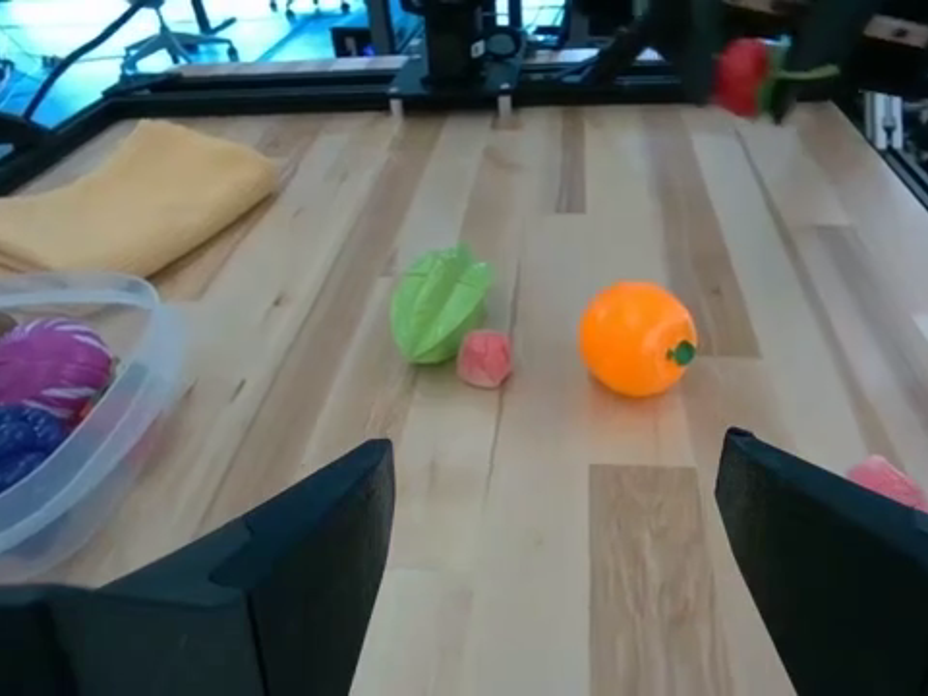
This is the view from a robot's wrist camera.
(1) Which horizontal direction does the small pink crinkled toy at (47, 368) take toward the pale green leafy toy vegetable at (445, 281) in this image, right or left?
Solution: Right.
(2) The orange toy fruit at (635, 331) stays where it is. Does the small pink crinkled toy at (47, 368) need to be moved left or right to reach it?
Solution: Right.
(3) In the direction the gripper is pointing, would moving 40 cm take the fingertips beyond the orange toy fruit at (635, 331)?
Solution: Yes.
